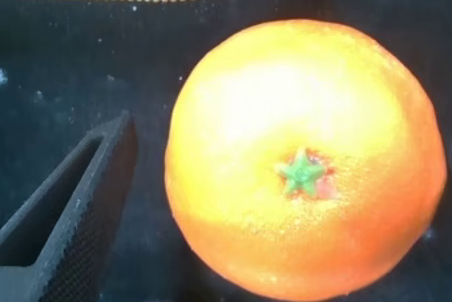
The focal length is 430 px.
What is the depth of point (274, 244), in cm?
9.6
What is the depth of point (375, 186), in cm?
9.4
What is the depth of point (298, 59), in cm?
9.5
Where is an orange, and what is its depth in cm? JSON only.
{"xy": [306, 165], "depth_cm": 9.3}
